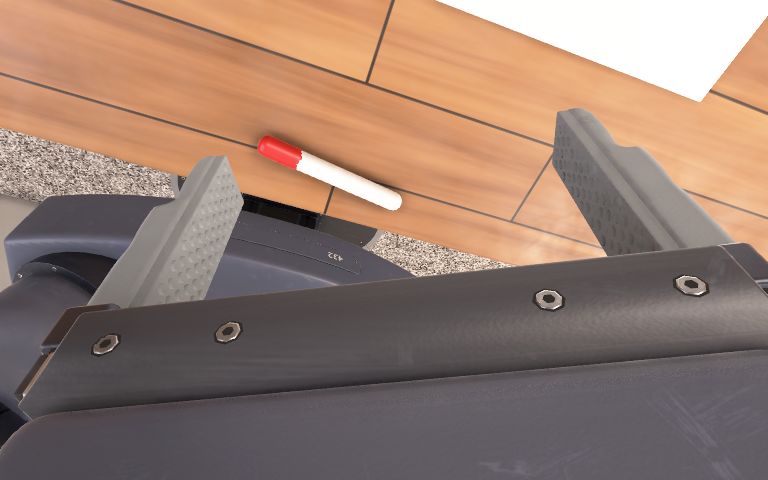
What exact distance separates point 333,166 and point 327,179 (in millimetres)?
12

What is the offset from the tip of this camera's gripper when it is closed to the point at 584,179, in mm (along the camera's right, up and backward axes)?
(54, -11, 30)

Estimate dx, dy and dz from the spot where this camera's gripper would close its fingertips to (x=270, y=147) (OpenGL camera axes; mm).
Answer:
(-92, 45, -207)

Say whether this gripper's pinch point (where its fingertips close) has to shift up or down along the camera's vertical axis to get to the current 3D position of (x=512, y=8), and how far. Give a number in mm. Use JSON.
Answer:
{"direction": "up", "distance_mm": 131}

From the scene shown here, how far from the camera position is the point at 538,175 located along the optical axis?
404 mm

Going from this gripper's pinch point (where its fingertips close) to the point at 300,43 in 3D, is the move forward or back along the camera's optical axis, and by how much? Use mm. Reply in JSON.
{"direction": "forward", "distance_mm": 174}

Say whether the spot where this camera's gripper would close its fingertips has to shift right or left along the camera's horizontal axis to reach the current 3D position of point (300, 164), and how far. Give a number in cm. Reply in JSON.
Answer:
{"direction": "left", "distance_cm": 7.0}

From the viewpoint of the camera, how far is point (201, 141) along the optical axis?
381mm

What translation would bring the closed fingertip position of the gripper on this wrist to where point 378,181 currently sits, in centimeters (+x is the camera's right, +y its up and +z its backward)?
(-0.7, 2.3, -24.5)

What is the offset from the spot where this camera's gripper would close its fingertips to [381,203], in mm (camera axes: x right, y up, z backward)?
(-4, 3, -241)

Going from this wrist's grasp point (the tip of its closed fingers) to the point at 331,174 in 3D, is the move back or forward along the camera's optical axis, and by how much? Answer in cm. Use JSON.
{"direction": "forward", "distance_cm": 22.3}

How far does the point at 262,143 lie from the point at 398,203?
0.123m

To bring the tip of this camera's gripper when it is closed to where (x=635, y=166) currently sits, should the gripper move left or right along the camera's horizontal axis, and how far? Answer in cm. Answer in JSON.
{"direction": "right", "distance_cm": 6.1}

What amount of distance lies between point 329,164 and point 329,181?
0.046 feet

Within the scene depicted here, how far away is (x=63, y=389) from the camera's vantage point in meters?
0.070

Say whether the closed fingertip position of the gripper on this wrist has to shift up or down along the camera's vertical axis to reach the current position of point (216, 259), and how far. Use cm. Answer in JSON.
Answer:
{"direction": "down", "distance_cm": 3.4}

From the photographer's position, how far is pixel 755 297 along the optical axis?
0.066 metres

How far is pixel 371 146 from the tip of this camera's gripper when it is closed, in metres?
0.230

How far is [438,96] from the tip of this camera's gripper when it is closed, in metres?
0.219

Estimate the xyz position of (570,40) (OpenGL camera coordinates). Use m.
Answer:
(0.133, 0.142, -0.333)
